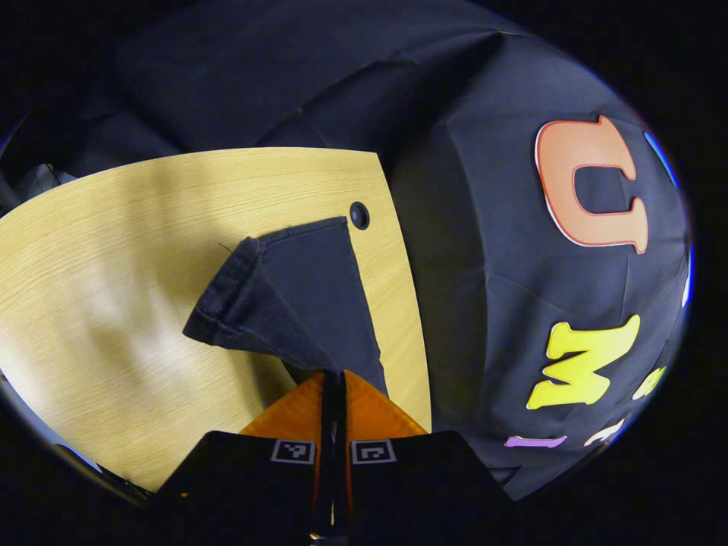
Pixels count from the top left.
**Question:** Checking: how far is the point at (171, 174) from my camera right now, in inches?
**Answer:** About 6.8 inches.

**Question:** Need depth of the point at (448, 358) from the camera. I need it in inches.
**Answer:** About 23.4 inches.

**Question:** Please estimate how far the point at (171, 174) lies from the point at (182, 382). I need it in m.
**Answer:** About 0.243 meters.

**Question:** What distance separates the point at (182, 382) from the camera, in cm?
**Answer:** About 16.6 centimeters.

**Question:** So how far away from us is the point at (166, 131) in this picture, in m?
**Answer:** About 0.381 meters.

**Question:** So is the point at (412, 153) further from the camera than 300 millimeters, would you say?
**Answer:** Yes.

